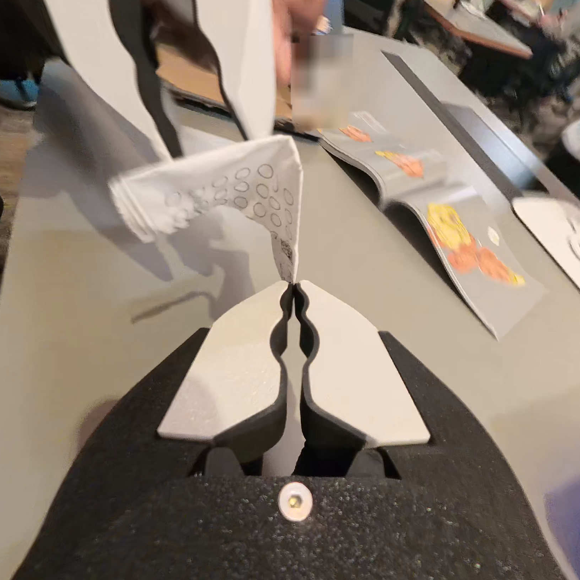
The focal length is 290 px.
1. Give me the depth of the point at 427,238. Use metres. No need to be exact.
0.32 m
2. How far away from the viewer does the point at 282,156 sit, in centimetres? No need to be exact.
10 cm
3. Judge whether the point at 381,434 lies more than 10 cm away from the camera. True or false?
false
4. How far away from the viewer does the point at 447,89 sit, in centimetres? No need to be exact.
61 cm
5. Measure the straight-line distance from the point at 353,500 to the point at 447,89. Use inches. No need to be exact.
31 in
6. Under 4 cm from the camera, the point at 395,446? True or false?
false
